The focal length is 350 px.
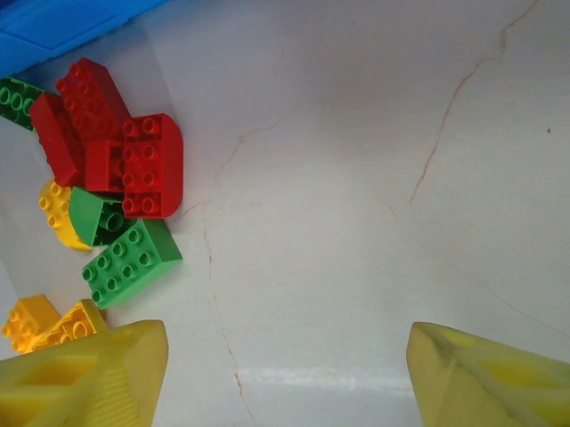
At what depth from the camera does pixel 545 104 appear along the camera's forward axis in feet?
0.497

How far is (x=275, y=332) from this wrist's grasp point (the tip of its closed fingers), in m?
0.112

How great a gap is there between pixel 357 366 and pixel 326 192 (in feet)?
0.306

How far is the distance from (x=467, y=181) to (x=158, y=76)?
20.1 centimetres

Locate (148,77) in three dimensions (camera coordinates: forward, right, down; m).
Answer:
(0.238, -0.092, -0.093)

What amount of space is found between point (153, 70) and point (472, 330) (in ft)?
0.802

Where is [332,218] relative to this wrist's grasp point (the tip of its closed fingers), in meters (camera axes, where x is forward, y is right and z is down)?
(0.094, 0.025, -0.031)

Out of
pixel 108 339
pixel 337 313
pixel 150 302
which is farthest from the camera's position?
pixel 150 302

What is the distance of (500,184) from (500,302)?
0.054m

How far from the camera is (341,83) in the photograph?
18.7 centimetres

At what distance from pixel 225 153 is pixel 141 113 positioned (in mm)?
76

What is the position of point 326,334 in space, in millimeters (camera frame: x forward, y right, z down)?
(189, 23, 65)

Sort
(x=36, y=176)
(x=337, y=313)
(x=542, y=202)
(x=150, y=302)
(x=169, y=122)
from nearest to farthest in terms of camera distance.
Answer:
(x=542, y=202)
(x=337, y=313)
(x=169, y=122)
(x=150, y=302)
(x=36, y=176)

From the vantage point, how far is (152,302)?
23.5 centimetres

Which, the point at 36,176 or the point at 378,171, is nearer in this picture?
the point at 378,171

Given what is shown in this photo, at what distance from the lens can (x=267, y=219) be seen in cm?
20.3

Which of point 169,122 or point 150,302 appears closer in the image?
point 169,122

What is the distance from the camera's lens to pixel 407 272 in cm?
17.3

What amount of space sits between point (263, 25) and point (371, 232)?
136mm

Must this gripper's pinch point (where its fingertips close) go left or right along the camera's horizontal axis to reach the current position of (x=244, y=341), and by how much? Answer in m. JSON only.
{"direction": "left", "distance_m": 0.024}

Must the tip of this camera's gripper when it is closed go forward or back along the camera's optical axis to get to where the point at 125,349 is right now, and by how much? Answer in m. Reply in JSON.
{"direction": "back", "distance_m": 0.020}

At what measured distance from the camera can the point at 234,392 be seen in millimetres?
210

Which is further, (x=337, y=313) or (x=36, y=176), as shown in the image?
(x=36, y=176)

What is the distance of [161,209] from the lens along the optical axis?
208 millimetres

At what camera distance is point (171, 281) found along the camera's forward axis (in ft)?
0.752

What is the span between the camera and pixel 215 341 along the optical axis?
0.708ft

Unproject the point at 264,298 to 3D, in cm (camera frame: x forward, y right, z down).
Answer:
(20.3, -1.1, 4.9)
